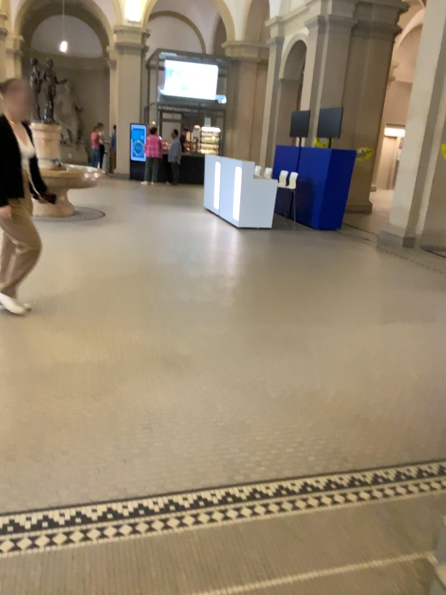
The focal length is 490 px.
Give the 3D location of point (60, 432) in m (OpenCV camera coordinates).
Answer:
(-0.82, 0.68, 2.46)

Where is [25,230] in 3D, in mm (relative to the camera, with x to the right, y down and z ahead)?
(-1514, -501, 3768)

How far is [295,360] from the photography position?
3.52 meters

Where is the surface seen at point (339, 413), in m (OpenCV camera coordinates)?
(0.66, 0.68, 2.84)

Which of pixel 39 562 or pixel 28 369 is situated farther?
pixel 28 369

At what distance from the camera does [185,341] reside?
3.68m

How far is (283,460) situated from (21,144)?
9.41ft

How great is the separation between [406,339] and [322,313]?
770 millimetres

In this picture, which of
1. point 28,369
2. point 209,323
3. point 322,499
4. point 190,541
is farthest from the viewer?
point 209,323

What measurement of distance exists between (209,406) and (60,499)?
1.01 m

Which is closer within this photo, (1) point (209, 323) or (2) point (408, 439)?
(2) point (408, 439)

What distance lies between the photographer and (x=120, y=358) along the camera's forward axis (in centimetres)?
332

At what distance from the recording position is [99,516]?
1.94m

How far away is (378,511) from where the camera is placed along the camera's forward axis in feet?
6.86

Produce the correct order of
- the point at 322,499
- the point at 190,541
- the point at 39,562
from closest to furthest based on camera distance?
the point at 39,562 → the point at 190,541 → the point at 322,499

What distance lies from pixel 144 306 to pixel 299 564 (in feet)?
9.31

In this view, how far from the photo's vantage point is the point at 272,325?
13.6 ft

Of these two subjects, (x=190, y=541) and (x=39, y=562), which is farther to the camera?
(x=190, y=541)

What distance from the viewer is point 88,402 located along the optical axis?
2.75 metres

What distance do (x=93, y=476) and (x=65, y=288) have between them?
2714 millimetres

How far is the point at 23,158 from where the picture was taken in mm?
3629

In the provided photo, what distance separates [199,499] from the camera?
6.80 ft

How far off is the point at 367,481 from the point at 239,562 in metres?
0.79
